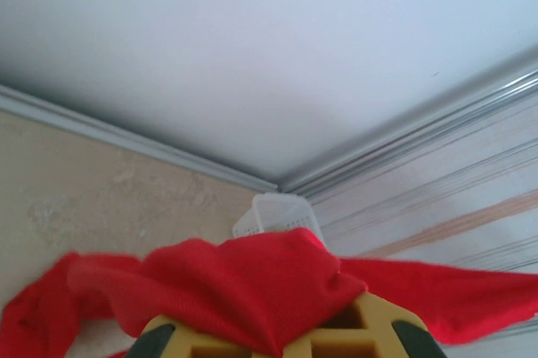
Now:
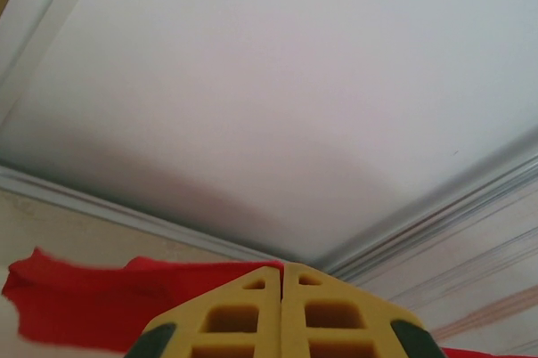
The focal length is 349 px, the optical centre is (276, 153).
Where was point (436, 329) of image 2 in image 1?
[391, 243]
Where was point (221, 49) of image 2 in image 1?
out of view
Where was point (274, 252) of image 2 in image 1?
[237, 167]
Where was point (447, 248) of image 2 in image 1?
[411, 170]
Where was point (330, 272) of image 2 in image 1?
[291, 188]
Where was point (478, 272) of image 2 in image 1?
[438, 193]
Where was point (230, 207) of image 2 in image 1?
[193, 117]
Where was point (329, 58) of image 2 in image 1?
out of view
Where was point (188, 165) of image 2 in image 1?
[146, 64]
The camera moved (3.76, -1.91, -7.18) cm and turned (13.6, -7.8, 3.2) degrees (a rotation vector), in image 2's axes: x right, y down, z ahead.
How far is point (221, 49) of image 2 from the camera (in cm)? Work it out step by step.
Match in image 1: out of view, so can't triangulate
Estimated depth ≈ 55.7 cm
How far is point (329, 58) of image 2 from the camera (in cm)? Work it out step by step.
Match in image 1: out of view, so can't triangulate
Estimated depth ≈ 60.6 cm
